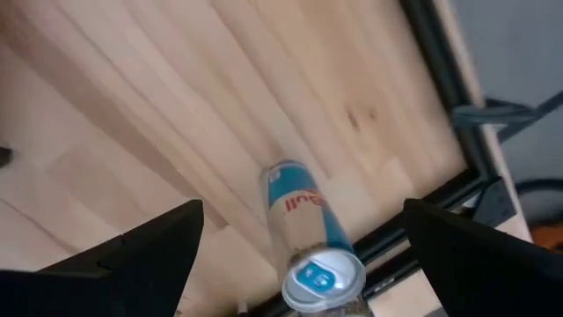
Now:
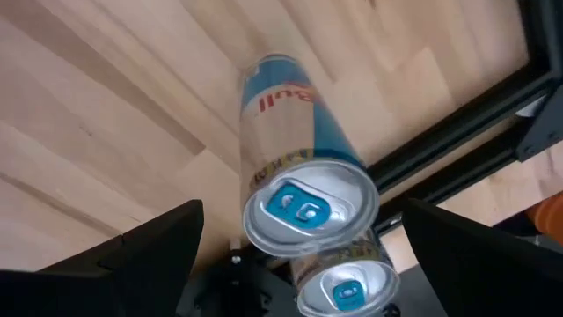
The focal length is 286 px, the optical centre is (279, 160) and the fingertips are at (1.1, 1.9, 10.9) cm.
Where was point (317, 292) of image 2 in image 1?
out of view
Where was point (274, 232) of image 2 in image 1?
[299, 294]
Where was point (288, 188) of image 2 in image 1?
[311, 266]
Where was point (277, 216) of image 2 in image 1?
[302, 283]
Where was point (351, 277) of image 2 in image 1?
out of view
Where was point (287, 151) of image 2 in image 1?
[310, 243]
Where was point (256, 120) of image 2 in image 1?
[285, 218]
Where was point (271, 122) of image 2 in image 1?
[296, 221]
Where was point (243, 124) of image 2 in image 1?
[272, 216]
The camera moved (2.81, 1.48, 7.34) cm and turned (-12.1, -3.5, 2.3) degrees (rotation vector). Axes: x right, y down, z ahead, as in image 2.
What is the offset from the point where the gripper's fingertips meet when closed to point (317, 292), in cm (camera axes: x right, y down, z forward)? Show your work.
Match in image 1: out of view, so can't triangulate
Depth ≈ 13.9 cm
Right of the camera = (x − centre x) × depth / focal length = (317 − 279) × 13.9 / 286 = 1.8 cm
Down from the camera = (y − centre y) × depth / focal length = (292 − 160) × 13.9 / 286 = 6.4 cm
Offset = (right, down, depth) − fingertips = (1.8, 6.4, 13.9) − (1.1, 1.9, 10.9) = (0.7, 4.5, 3.0) cm
Is that point where the fingertips would close? no
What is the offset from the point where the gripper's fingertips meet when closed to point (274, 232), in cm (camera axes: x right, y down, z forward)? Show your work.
Match in image 1: (299, 294)
Lens distortion: small
Corrected for the turn = (299, 294) rotated by (12.1, 3.5, -2.3) degrees = (319, 225)
Shift in x = 319 − 274 = 45 px
Pixels from centre = 319 − 279 = 40 px
Depth = (focal length × move right − pixels from centre × move ahead) / shift = (286 × 2.81 − 40 × 7.34) / 45 = (803.66 − 293.6) / 45 = 510.06 / 45 = 11.3 cm
Right of the camera = (x − centre x) × depth / focal length = (274 − 279) × 11.3 / 286 = -0.2 cm
Down from the camera = (y − centre y) × depth / focal length = (232 − 160) × 11.3 / 286 = 2.8 cm
Offset = (right, down, depth) − fingertips = (-0.2, 2.8, 11.3) − (1.1, 1.9, 10.9) = (-1.3, 0.9, 0.4) cm
Is that point where the fingertips would close? maybe
